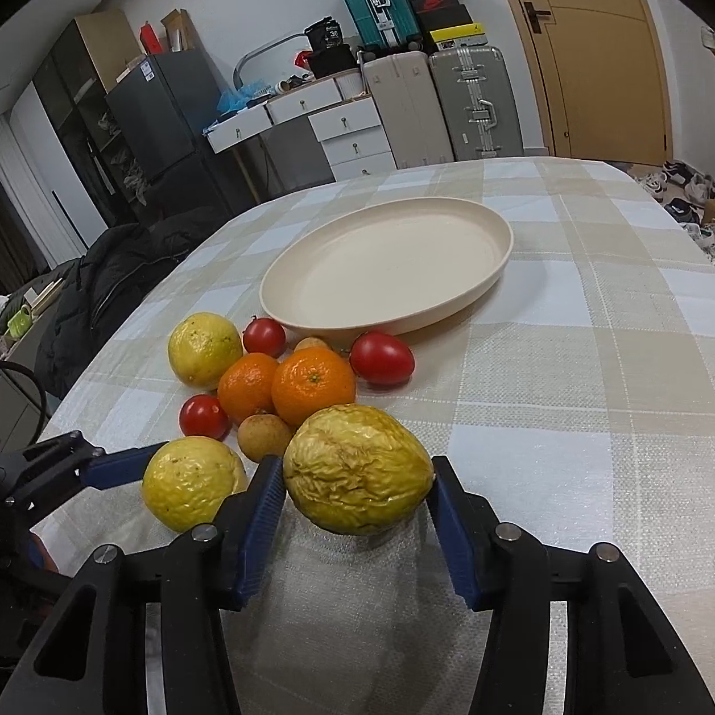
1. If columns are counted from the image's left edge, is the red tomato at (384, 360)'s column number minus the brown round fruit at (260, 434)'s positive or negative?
positive
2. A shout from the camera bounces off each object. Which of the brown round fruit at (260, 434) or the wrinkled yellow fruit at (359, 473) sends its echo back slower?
the brown round fruit
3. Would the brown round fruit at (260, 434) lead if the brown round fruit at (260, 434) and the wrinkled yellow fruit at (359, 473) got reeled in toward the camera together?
no
